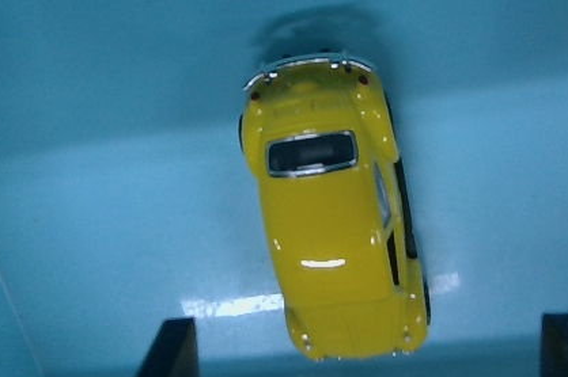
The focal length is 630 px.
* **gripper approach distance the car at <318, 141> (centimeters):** 1
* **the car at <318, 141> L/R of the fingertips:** left
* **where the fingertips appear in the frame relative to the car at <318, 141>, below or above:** below
